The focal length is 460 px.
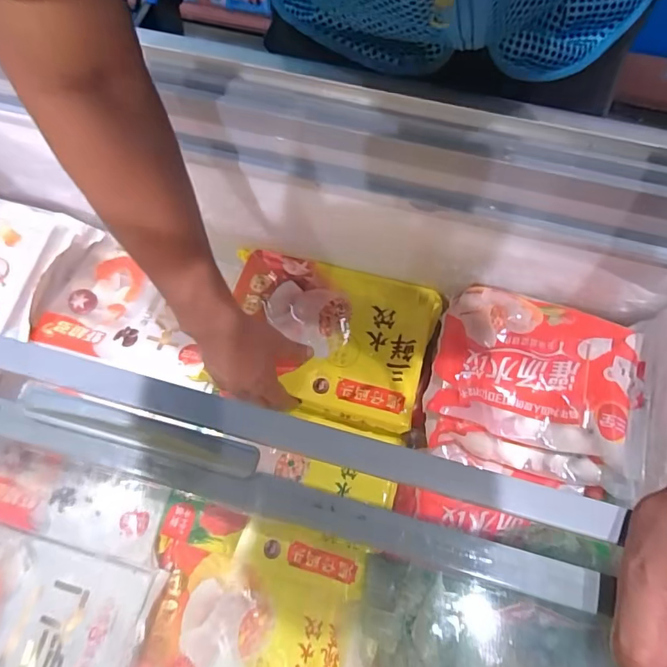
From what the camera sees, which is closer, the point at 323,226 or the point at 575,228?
the point at 575,228

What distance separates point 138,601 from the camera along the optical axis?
530 mm

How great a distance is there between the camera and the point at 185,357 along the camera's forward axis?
640 mm

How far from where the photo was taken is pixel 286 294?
634 mm

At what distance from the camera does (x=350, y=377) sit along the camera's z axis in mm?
588

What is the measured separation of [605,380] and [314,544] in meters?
0.387

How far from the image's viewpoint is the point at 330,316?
2.033ft

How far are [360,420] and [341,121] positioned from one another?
0.351 meters

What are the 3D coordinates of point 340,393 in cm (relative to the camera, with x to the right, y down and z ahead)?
(0.9, 7.5, 57.8)

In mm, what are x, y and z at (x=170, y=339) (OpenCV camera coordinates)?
(-231, 9, 651)

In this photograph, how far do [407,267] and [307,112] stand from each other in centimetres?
23.9

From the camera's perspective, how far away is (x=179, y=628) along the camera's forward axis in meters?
0.565

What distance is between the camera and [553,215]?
461 mm

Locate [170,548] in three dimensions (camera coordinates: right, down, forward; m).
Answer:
(-0.210, 0.277, 0.592)

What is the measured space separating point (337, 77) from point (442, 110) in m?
0.103

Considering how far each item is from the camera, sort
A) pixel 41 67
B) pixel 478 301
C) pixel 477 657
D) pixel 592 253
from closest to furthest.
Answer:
pixel 41 67, pixel 477 657, pixel 592 253, pixel 478 301

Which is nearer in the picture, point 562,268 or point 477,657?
point 477,657

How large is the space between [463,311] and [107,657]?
1.829 ft

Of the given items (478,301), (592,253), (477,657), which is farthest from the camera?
(478,301)

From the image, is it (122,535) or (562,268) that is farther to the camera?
(122,535)

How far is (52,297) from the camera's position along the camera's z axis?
2.125 feet

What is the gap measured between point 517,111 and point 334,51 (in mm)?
191

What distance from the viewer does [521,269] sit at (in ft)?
1.770
